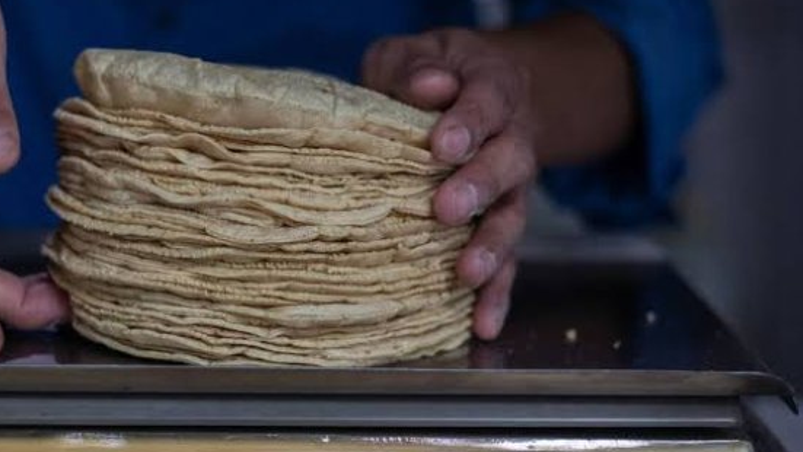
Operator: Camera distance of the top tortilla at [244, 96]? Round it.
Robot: Around 85 centimeters.
